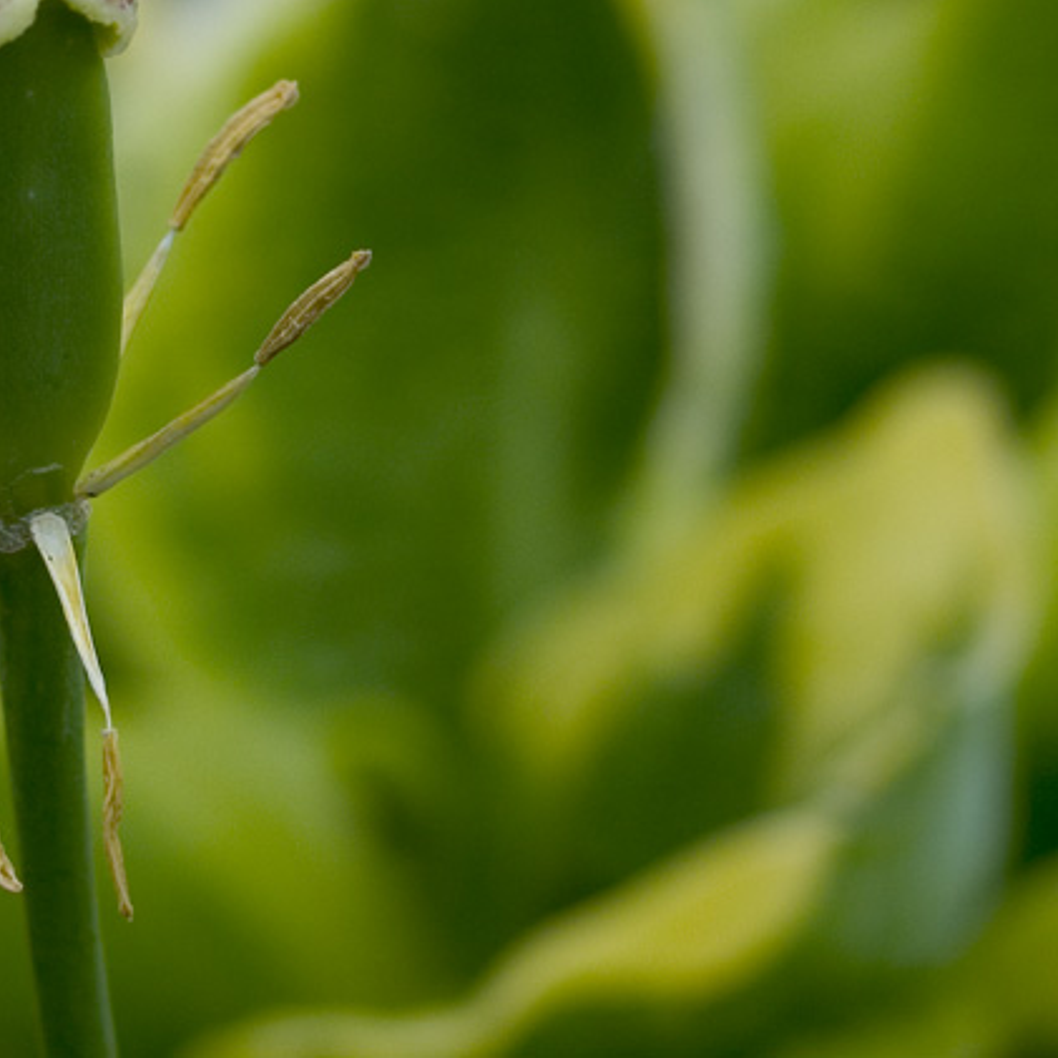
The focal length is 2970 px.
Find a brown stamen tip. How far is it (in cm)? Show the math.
Position in the image: (232, 144)
Edges: (172, 229), (290, 79)
Size in pixels = √((290 - 172)² + (229 - 79)²) = 191 px
Real size ≈ 1.4 cm
Depth = focal length · real size / size in pixels = 2970 · 1.4 / 191 = 21.8 cm
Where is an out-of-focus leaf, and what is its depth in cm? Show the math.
Position in the image: (797, 667)
Edges: (526, 838), (1024, 531)
Size in pixels = √((1024 - 526)² + (838 - 531)²) = 585 px
Real size ≈ 8.0 cm
Depth = focal length · real size / size in pixels = 2970 · 8.0 / 585 = 40.6 cm
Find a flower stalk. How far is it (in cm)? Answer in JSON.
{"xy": [31, 373], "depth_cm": 20.7}
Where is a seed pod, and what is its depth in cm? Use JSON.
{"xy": [16, 189], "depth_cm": 20.2}
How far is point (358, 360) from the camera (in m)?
0.437
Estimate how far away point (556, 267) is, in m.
0.441
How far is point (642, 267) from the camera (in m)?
0.446
